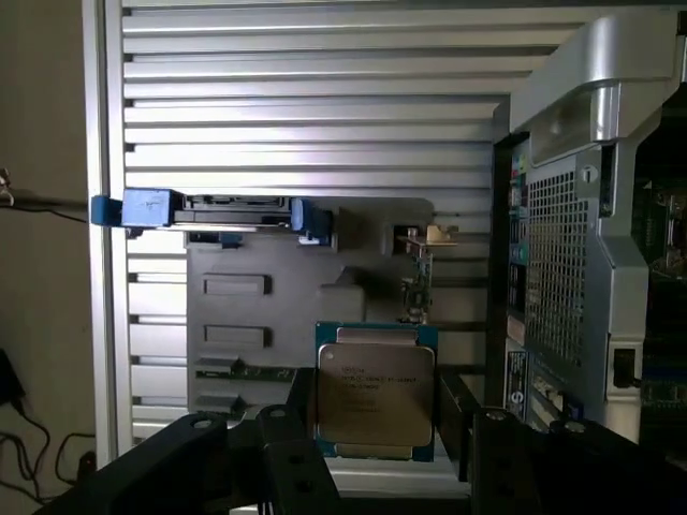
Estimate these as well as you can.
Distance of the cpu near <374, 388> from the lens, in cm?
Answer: 13.7 cm
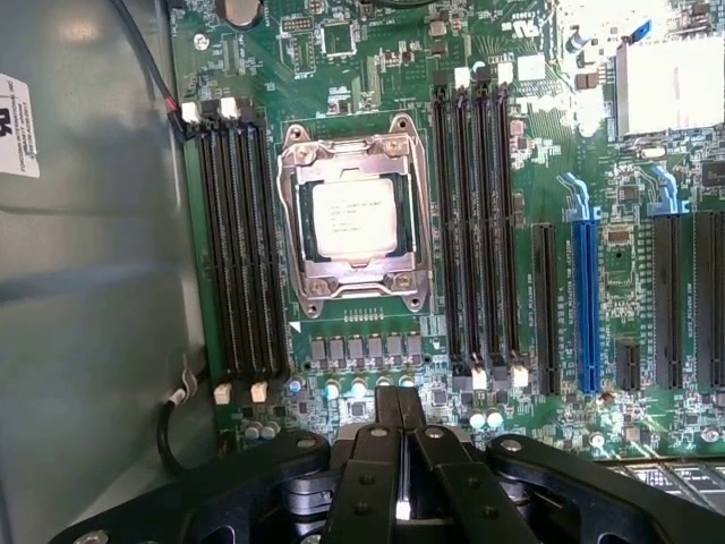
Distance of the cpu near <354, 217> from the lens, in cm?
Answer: 23.1 cm
